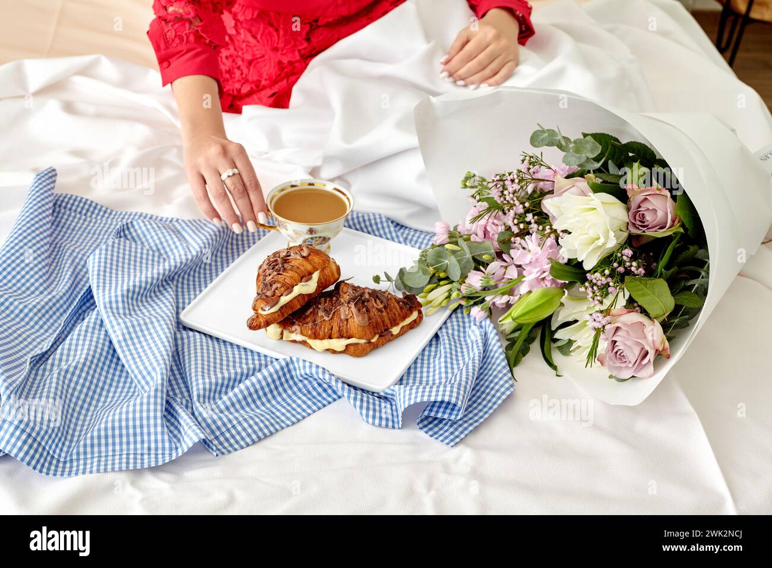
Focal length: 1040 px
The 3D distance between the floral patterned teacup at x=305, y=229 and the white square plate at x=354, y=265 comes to 7 cm.
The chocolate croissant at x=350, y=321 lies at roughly 99 cm from the camera.
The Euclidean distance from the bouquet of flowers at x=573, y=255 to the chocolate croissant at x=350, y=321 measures 22 cm.
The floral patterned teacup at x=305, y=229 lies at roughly 111 cm from the camera.
